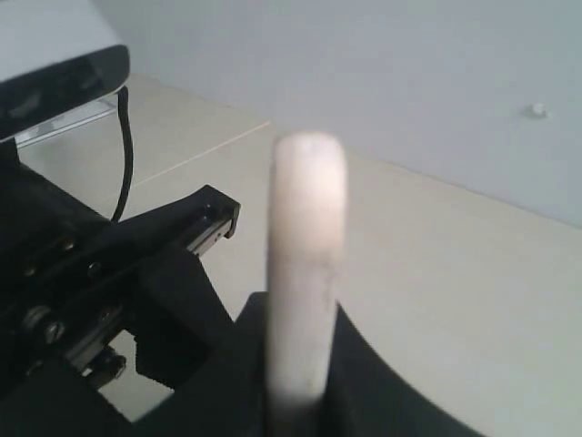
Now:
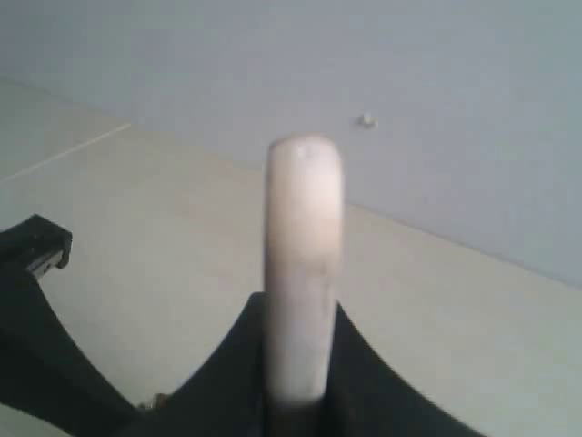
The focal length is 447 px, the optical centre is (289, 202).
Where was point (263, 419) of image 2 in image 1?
on the gripper
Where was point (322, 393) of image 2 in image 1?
moved
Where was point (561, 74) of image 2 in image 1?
out of view
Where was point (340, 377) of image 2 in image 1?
on the gripper
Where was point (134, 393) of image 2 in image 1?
hidden
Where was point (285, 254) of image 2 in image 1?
moved
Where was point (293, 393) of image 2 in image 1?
moved
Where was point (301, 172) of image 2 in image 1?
moved
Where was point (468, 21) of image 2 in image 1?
out of view
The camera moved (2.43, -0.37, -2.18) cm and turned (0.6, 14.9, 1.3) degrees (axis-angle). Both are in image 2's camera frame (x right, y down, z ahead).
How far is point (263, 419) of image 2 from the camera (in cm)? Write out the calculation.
Match in image 1: it moves with the camera, so can't triangulate
Depth by eye ≈ 9.3 cm
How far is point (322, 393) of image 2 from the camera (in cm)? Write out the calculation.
Match in image 1: it moved, so can't triangulate
Depth by eye ≈ 8.3 cm
